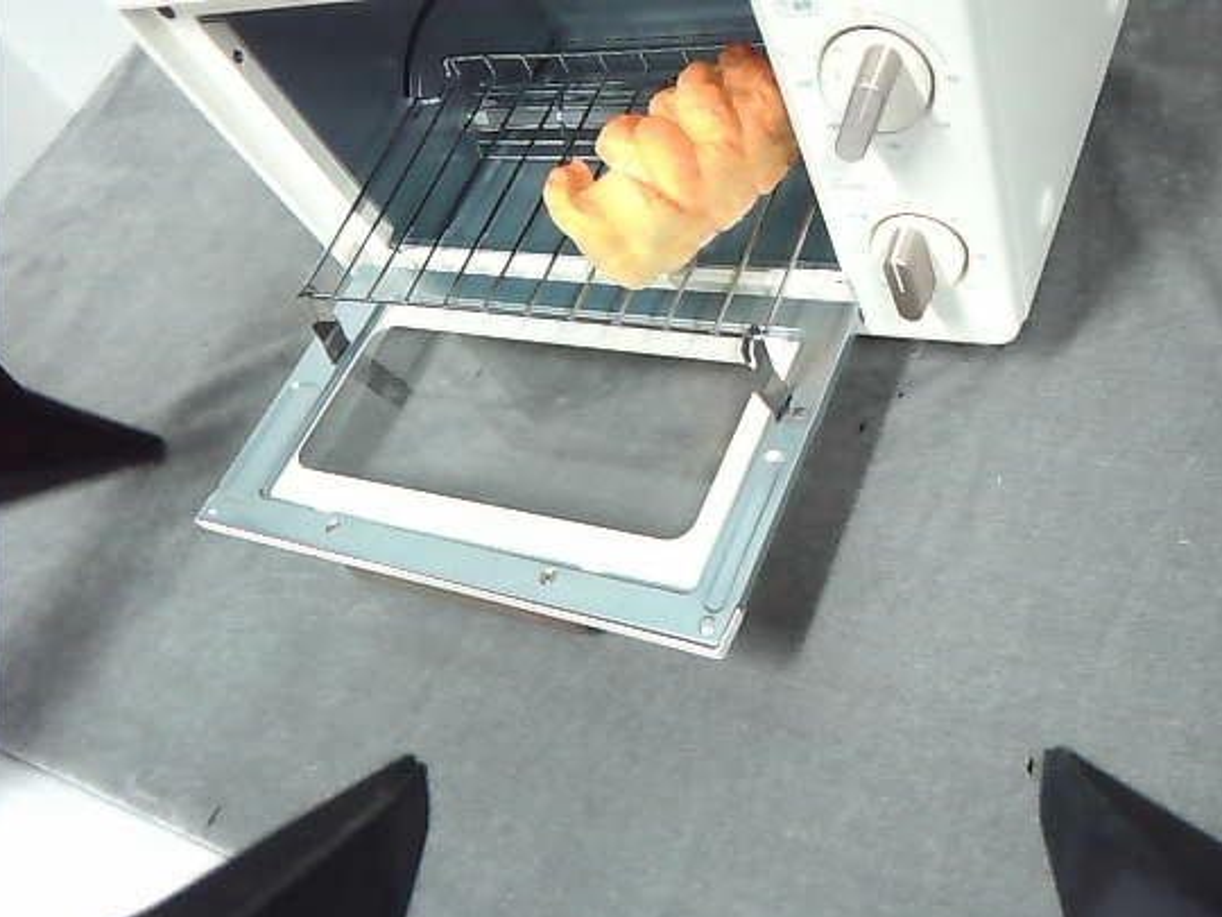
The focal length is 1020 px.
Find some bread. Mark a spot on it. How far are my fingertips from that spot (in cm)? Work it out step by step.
Where the fingertips would meet: at (741, 785), depth ~ 12.3 cm
Bread: at (711, 146), depth ~ 38.2 cm
Forward = object depth - fingertip depth = 38.2 - 12.3 = 25.9 cm
Right of the fingertips ~ -0.9 cm
Down from the fingertips ~ -17.7 cm
Distance = sqrt(forward**2 + right**2 + down**2) = sqrt(25.9**2 + (-0.9)**2 + (-17.7)**2) = 31.4 cm
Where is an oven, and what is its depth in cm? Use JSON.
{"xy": [505, 429], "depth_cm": 52.1}
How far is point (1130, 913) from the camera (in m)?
0.098
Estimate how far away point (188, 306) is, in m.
0.664
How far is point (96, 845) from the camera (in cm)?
46.9
